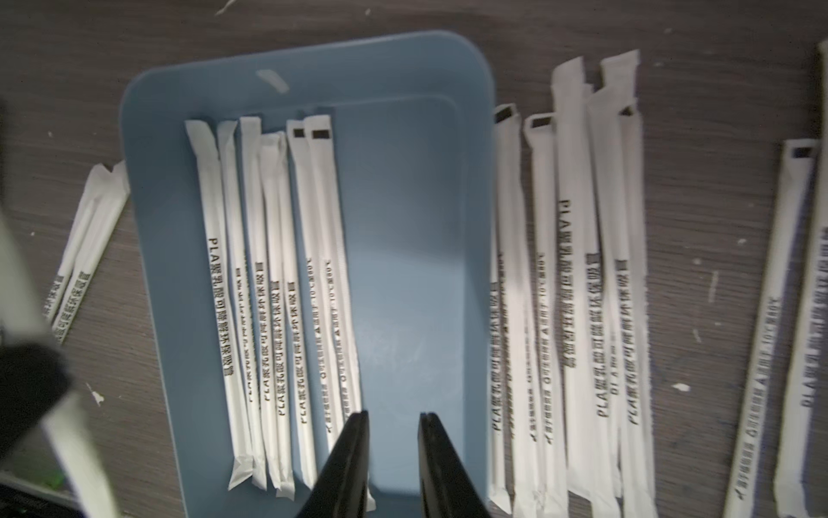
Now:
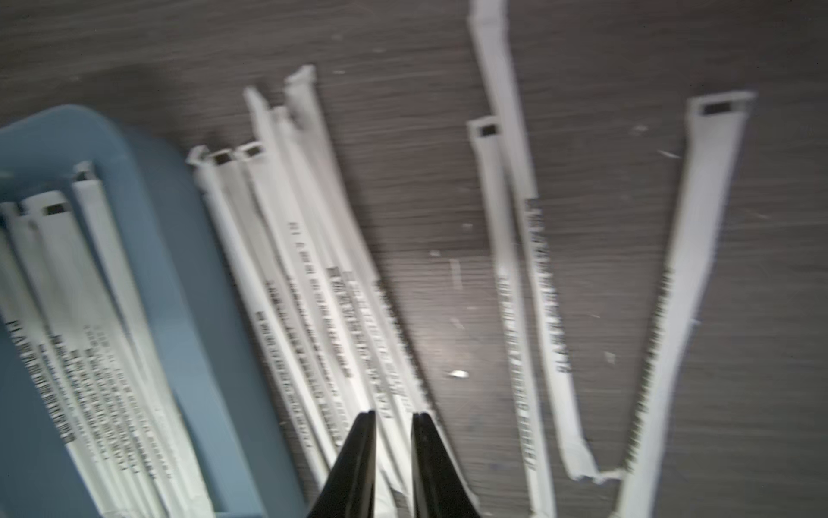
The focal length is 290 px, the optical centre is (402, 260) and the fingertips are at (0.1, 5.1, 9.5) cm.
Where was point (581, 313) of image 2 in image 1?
out of view
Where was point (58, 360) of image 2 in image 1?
[249, 288]
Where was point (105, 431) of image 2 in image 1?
[277, 372]
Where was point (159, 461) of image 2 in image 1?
[343, 415]
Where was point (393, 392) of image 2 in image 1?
[614, 391]
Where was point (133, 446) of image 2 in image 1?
[308, 394]
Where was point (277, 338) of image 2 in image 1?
[508, 313]
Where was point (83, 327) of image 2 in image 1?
[308, 260]
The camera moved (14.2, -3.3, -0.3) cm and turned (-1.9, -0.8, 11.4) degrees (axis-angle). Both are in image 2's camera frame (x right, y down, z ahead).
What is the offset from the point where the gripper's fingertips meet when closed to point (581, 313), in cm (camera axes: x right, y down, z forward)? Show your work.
Same point in image 1: out of view, so can't triangulate
Estimated depth ≈ 15.4 cm
Right of the camera ≈ 9.5 cm
Down from the camera ≈ 2.6 cm
From the fingertips = (right, down, depth) - fingertips = (9.5, 2.6, 15.4) - (0.1, 5.1, 9.5) = (9.4, -2.5, 5.9) cm
Would closing now pinch that exact spot? no
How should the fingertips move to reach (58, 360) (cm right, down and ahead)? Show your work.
Same point in image 1: (249, 288)
Lens distortion: small
Without the rotation = (249, 288) rotated by (1.9, 0.8, -11.4) degrees = (262, 307)
Shift in x = 262 - 58 = 204 px
Pixels from centre = 262 - 402 = -140 px
Depth = (focal length * move right - pixels from centre * move ahead) / shift = (290 * 14.2 - (-140) * (-0.3)) / 204 = (4118 - 42) / 204 = 4076 / 204 = 20.0 cm
Right of the camera ≈ -23.8 cm
Down from the camera ≈ 6.5 cm
From the fingertips = (right, down, depth) - fingertips = (-23.8, 6.5, 20.0) - (0.1, 5.1, 9.5) = (-23.9, 1.4, 10.5) cm
Would closing now pinch that exact spot? no
